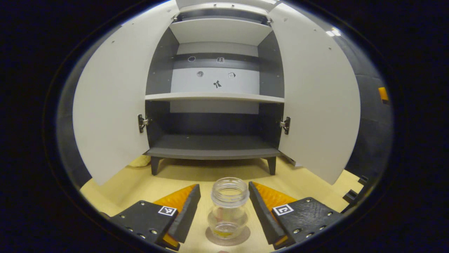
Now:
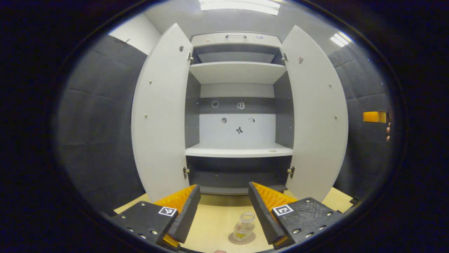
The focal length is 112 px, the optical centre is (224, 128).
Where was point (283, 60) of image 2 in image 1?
[269, 22]
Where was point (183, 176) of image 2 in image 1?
[138, 128]
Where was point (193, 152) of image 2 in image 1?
[155, 97]
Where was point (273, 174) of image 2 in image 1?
[260, 138]
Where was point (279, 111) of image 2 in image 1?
[263, 69]
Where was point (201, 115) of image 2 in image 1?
[175, 70]
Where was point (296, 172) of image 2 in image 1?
[292, 125]
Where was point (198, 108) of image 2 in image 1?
[172, 63]
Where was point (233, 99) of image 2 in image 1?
[212, 55]
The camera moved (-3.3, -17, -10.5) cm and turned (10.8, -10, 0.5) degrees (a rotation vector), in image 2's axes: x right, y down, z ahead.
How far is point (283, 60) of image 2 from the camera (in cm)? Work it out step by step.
Match in image 1: (269, 22)
Lens distortion: too large to triangulate
Depth by eye ≈ 42.1 cm
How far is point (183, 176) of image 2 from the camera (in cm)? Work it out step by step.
Match in image 1: (138, 128)
Lens distortion: too large to triangulate
Depth by eye ≈ 43.0 cm
